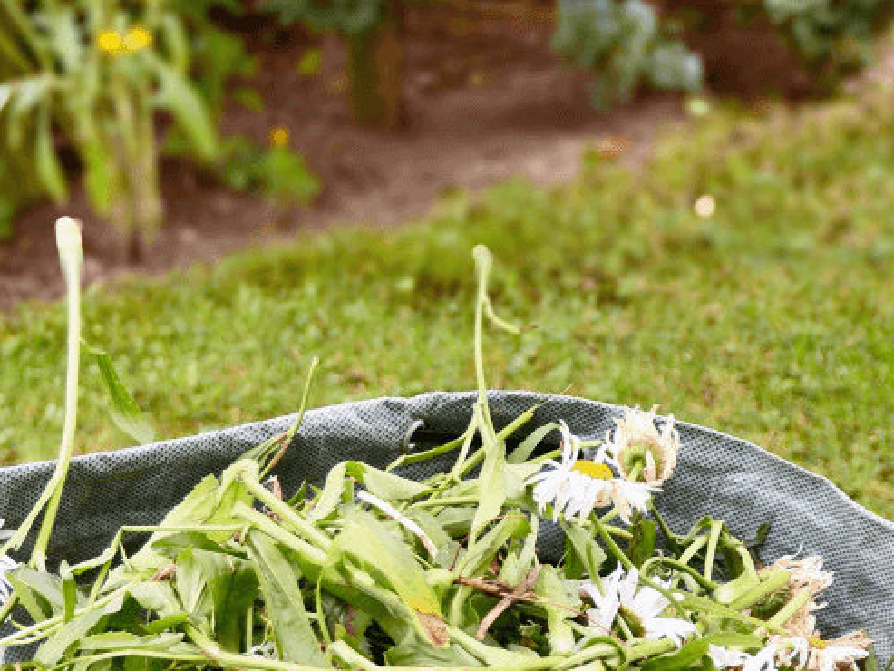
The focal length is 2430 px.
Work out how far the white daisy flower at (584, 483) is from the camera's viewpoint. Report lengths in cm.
I'd estimate 115.0 cm.
